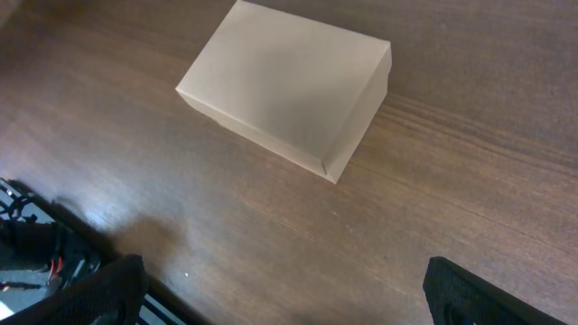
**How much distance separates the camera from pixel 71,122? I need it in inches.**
Maybe 20.7 in.

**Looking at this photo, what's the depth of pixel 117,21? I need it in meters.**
Roughly 0.585 m.

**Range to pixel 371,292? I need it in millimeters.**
I'd estimate 309 mm.

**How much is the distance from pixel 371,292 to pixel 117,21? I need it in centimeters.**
They're about 66.2 cm apart.

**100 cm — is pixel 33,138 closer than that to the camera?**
Yes.

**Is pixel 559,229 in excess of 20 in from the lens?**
No.

